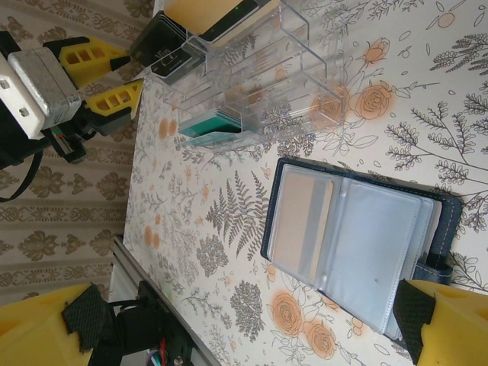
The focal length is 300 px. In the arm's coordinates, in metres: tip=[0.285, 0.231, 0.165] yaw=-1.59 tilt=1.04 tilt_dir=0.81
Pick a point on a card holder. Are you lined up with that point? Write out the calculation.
Card holder: at (359, 244)
Where the gripper would land, going straight down: (428, 264)
Gap right in the picture ~ -0.047 m
Gap up in the picture ~ 0.012 m
Picture right, in the arm's axes = (cos(yaw), sin(yaw)) = (cos(-1.59), sin(-1.59)) = (-0.019, -1.000)
Picture up, in the arm's axes = (-sin(yaw), cos(yaw)) = (1.000, -0.019)
Move = gap right * picture right + gap up * picture up = -0.047 * (-0.019, -1.000) + 0.012 * (1.000, -0.019) = (0.013, 0.047) m
Target = tip + move = (0.285, 0.231) + (0.013, 0.047) = (0.298, 0.278) m
Distance to move = sqrt(0.013**2 + 0.047**2) = 0.049 m
Lined up (within 0.02 m)? 0.049 >= 0.02, so no
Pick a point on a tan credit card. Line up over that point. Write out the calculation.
Tan credit card: at (300, 225)
Where the gripper would land, going straight down: (428, 264)
Gap right in the picture ~ -0.103 m
Gap up in the picture ~ 0.028 m
Picture right, in the arm's axes = (cos(yaw), sin(yaw)) = (cos(-1.59), sin(-1.59)) = (-0.019, -1.000)
Picture up, in the arm's axes = (-sin(yaw), cos(yaw)) = (1.000, -0.019)
Move = gap right * picture right + gap up * picture up = -0.103 * (-0.019, -1.000) + 0.028 * (1.000, -0.019) = (0.030, 0.102) m
Target = tip + move = (0.285, 0.231) + (0.030, 0.102) = (0.315, 0.333) m
Distance to move = sqrt(0.030**2 + 0.102**2) = 0.106 m
Lined up already (within 0.02 m)? 0.106 >= 0.02, so no
